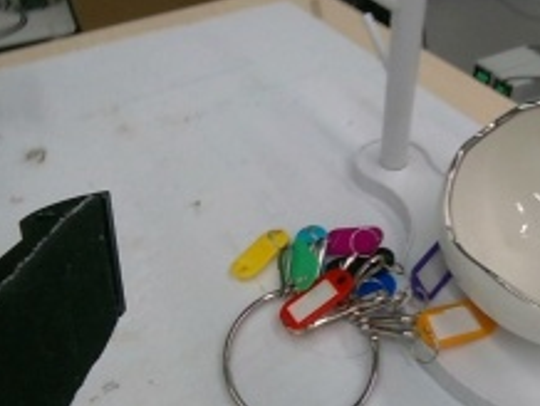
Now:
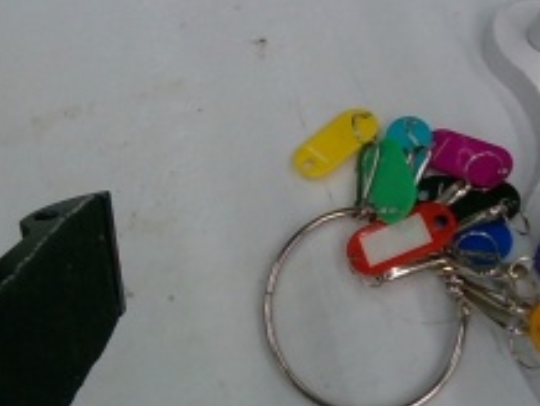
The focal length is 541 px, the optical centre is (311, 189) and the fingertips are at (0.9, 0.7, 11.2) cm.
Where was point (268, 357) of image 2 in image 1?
out of view
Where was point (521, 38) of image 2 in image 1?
[376, 165]
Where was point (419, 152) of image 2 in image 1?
[319, 242]
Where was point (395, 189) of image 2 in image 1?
[305, 267]
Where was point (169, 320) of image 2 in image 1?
[150, 397]
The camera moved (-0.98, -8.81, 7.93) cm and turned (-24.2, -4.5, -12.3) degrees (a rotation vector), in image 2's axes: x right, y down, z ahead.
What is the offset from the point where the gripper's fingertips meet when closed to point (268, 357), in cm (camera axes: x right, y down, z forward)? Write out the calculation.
Same point in image 1: out of view, so can't triangulate
Depth ≈ 21.9 cm
Right of the camera = (x − centre x) × depth / focal length = (268 − 311) × 21.9 / 541 = -1.7 cm
Down from the camera = (y − centre y) × depth / focal length = (357 − 189) × 21.9 / 541 = 6.8 cm
From the fingertips = (right, down, depth) − fingertips = (-1.7, 6.8, 21.9) − (0.9, 0.7, 11.2) = (-2.6, 6.1, 10.7) cm
Between the fingers? no
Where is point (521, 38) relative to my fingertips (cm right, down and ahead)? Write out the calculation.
Same point in image 1: (376, 165)
Lens distortion: small
Corrected for the turn = (376, 165) rotated by (24.2, 4.5, 12.3) degrees = (461, -61)
Shift in y = -61 − 38 = -99 px
Pixels from centre = -61 − 189 = -250 px
Depth = (focal length × move down − pixels from centre × move ahead) / shift = (541 × (-8.81) − (-250) × 7.93) / (-99) = (-4766.21 − (-1982.5)) / (-99) = -2783.71 / (-99) = 28.1 cm
Right of the camera = (x − centre x) × depth / focal length = (521 − 311) × 28.1 / 541 = 10.9 cm
Down from the camera = (y − centre y) × depth / focal length = (38 − 189) × 28.1 / 541 = -7.8 cm
From the fingertips = (right, down, depth) − fingertips = (10.9, -7.8, 28.1) − (0.9, 0.7, 11.2) = (10.0, -8.5, 16.9) cm
Between the fingers? no
